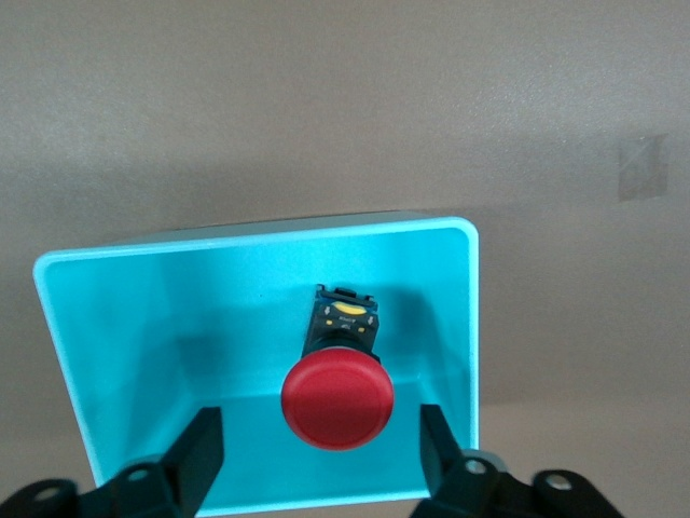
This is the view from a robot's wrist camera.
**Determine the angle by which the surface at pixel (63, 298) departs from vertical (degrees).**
Approx. 6°

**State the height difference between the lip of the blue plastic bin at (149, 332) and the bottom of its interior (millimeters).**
Approx. 69 mm

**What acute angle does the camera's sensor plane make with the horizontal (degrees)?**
Approx. 15°

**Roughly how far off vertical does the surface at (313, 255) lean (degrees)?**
Approx. 89°

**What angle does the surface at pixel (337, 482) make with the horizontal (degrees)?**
Approx. 85°

